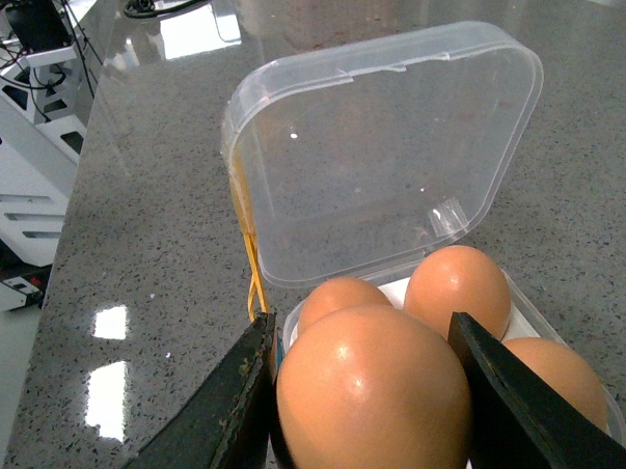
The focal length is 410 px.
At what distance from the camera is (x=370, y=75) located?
110 mm

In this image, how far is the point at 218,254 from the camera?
0.26 metres

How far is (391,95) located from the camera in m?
0.13

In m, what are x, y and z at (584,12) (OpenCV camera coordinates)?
(0.362, -0.295, 0.537)

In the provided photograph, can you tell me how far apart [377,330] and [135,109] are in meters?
0.45

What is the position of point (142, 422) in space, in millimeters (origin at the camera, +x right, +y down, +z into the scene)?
(-77, 85, 187)

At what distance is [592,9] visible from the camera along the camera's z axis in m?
0.54

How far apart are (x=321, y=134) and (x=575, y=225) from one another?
0.20 meters

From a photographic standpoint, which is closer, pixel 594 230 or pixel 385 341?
pixel 385 341

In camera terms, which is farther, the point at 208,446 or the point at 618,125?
the point at 618,125

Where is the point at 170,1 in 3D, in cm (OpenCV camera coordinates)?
(-26.9, -44.1, 77.8)

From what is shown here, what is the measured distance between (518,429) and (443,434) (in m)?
0.01

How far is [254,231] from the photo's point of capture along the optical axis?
0.14 m

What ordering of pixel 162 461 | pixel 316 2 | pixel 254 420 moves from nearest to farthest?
1. pixel 162 461
2. pixel 254 420
3. pixel 316 2

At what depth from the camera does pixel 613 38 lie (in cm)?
46.3

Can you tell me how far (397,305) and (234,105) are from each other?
0.358 ft

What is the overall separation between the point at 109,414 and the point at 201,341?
0.05m

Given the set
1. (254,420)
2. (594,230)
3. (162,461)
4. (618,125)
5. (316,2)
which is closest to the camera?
(162,461)

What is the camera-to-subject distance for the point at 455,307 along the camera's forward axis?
151mm

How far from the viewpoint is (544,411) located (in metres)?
0.07

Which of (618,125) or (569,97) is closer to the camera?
(618,125)

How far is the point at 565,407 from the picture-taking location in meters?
0.07

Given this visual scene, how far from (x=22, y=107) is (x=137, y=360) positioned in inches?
43.94
